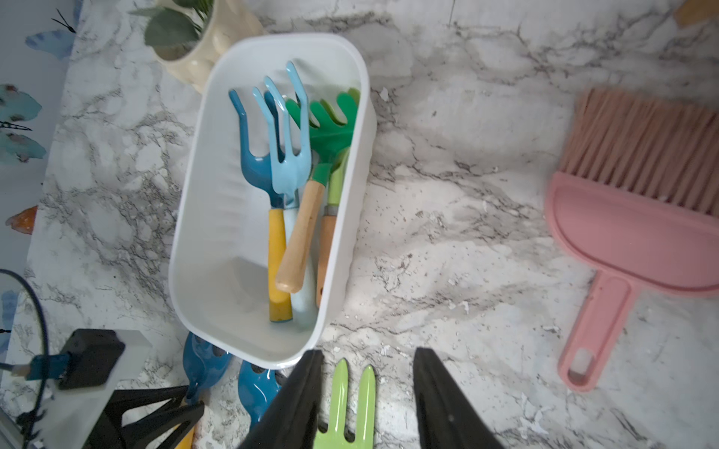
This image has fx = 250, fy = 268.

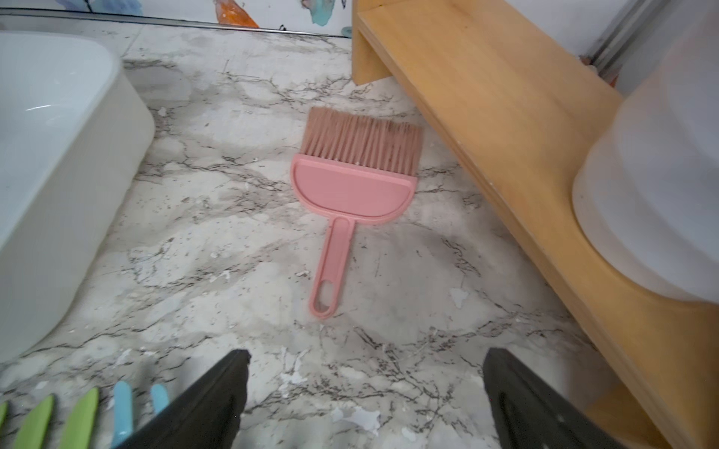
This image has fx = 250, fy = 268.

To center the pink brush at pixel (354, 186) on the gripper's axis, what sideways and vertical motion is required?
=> 0.8 cm left, 1.1 cm up
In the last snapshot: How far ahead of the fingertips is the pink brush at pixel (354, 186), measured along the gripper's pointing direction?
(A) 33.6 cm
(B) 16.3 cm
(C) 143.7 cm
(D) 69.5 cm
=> B
